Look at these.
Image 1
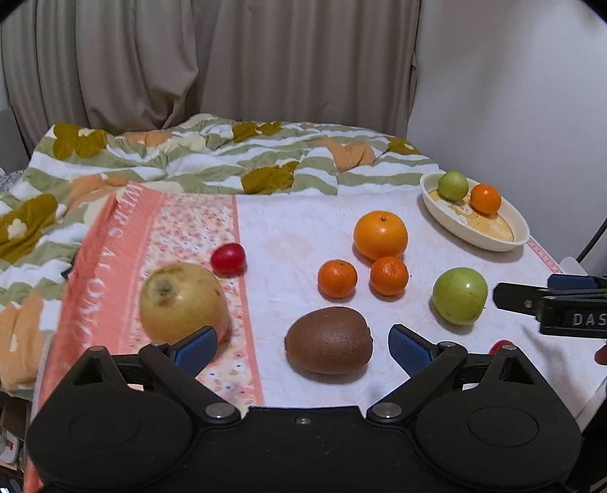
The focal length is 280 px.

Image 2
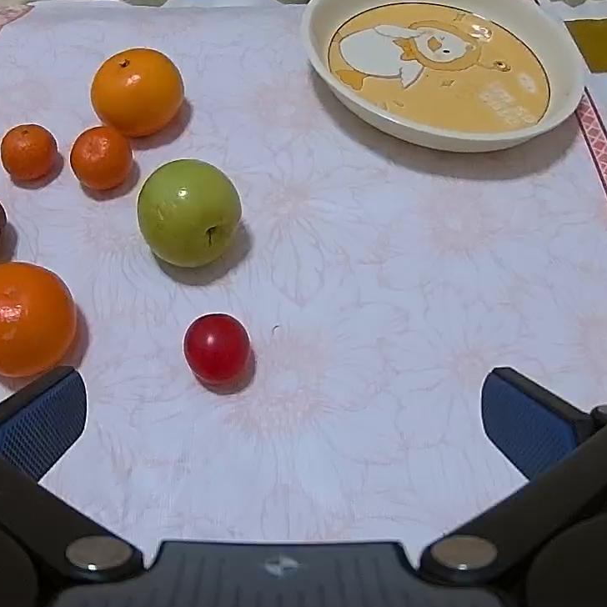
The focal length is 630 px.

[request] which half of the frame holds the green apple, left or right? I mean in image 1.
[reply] right
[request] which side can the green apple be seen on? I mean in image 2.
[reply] left
